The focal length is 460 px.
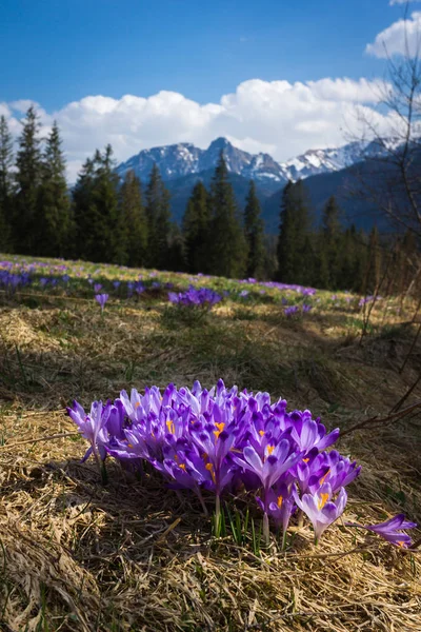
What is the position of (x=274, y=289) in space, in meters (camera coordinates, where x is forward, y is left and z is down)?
(8.72, -1.21, -0.51)

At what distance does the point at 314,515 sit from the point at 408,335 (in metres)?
3.55

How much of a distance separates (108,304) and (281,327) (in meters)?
1.60

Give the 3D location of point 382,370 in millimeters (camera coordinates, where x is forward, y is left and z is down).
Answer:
(3574, -1338, 422)

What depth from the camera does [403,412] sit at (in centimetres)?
150

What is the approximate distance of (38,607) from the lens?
0.97m

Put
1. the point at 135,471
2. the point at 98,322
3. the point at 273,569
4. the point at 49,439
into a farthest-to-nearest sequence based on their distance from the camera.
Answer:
1. the point at 98,322
2. the point at 49,439
3. the point at 135,471
4. the point at 273,569

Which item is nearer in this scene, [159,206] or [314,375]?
[314,375]

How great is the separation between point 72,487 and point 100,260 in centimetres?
3631

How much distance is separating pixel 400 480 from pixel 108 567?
1266mm

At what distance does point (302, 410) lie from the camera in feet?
7.85

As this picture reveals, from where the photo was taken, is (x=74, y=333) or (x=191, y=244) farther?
(x=191, y=244)

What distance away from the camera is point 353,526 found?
127cm

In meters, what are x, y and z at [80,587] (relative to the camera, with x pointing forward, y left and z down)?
(1.02, 0.29, 0.60)

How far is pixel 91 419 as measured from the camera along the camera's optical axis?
138cm

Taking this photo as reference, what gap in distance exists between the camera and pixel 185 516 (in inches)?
49.9

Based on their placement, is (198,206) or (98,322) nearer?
(98,322)

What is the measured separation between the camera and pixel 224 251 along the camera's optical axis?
40.5 metres

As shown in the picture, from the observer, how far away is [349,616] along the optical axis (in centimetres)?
102

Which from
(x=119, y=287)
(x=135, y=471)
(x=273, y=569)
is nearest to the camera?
(x=273, y=569)

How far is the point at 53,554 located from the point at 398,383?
9.47ft

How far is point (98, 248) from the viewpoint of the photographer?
3631 cm

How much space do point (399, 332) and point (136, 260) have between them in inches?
1556
